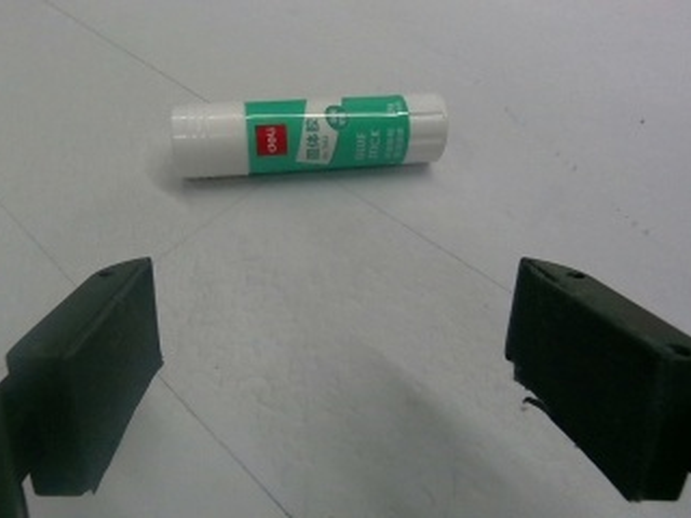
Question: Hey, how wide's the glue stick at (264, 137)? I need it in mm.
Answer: 24 mm

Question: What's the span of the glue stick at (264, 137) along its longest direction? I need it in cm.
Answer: 9.5 cm

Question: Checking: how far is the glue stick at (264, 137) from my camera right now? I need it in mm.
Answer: 160 mm

